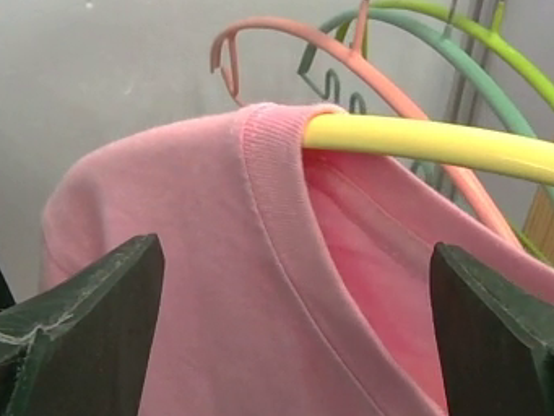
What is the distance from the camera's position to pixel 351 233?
17.4 centimetres

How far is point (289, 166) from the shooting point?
0.519 ft

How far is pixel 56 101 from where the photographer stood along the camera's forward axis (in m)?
0.527

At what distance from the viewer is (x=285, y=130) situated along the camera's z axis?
15.8 centimetres

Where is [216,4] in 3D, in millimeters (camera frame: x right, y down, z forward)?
(-53, -180, 558)

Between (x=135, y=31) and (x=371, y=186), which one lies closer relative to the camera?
(x=371, y=186)

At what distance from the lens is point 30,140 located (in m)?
0.533

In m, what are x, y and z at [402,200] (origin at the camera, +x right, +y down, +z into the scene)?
(0.032, -0.002, 0.162)

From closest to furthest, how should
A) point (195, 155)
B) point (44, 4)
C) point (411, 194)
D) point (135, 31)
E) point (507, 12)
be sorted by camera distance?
1. point (411, 194)
2. point (195, 155)
3. point (44, 4)
4. point (135, 31)
5. point (507, 12)

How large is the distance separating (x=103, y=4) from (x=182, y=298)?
1.206 feet

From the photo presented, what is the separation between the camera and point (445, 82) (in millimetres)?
779

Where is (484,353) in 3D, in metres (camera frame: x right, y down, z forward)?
(0.034, 0.024, 0.105)

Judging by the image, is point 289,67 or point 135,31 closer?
point 135,31

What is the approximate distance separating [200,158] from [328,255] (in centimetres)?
4.5

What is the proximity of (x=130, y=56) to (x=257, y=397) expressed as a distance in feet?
1.306

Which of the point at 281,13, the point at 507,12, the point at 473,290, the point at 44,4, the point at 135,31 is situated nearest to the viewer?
the point at 473,290

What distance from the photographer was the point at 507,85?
0.742 metres

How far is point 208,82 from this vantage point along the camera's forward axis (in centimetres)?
59.6

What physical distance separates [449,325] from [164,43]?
1.555 feet

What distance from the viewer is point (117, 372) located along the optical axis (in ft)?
0.384

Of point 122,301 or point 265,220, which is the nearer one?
point 122,301

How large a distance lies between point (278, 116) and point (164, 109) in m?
0.444

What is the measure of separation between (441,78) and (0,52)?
1.653ft
